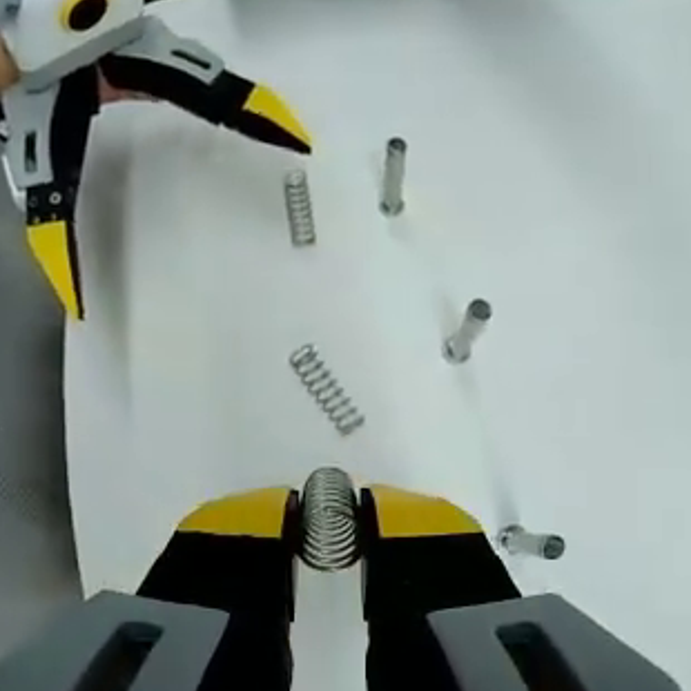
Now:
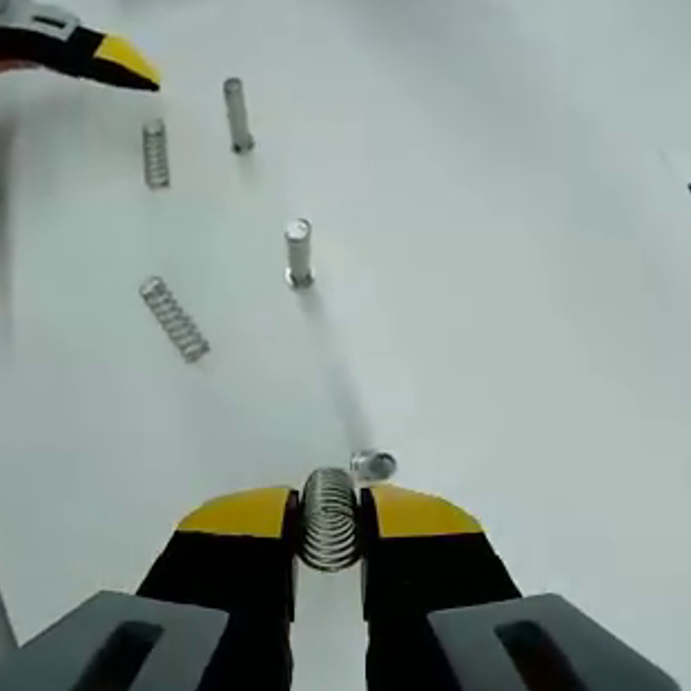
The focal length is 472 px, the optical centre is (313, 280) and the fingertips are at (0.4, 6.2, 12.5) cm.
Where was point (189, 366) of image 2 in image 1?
[343, 439]
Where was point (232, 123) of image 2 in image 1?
[385, 184]
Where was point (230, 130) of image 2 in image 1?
[379, 189]
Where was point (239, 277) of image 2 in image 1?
[394, 348]
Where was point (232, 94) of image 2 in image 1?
[394, 156]
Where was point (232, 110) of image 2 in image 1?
[390, 172]
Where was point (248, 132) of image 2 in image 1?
[399, 194]
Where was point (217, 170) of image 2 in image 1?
[365, 231]
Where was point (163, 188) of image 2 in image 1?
[309, 246]
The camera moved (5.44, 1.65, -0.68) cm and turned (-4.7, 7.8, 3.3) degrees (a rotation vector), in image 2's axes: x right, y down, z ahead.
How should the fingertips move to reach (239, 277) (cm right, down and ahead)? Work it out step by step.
In image 1: (394, 348)
Lens distortion: small
Corrected for the turn = (394, 348) rotated by (4.7, -7.8, -3.3) degrees = (331, 305)
Shift in x = 331 - 239 = 92 px
Pixels from centre = 331 - 313 = 18 px
Depth = (focal length * move right - pixels from centre * move ahead) / shift = (472 * 5.44 - 18 * (-0.68)) / 92 = (2567.68 - (-12.24)) / 92 = 2579.92 / 92 = 28.0 cm
Right of the camera = (x - centre x) * depth / focal length = (239 - 313) * 28.0 / 472 = -4.4 cm
Down from the camera = (y - centre y) * depth / focal length = (277 - 280) * 28.0 / 472 = -0.2 cm
From the fingertips = (right, down, depth) - fingertips = (-4.4, -0.2, 28.0) - (0.4, 6.2, 12.5) = (-4.8, -6.4, 15.5) cm
Would the fingertips close on that exact spot? no
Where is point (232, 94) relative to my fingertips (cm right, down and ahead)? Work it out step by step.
In image 1: (394, 156)
Lens distortion: too large to triangulate
Depth ≈ 25.6 cm
Right of the camera ≈ -4.6 cm
Down from the camera ≈ -10.8 cm
From the fingertips = (right, down, depth) - fingertips = (-4.6, -10.8, 25.6) - (0.4, 6.2, 12.5) = (-5.0, -17.0, 13.1) cm
Would the fingertips close on that exact spot? no
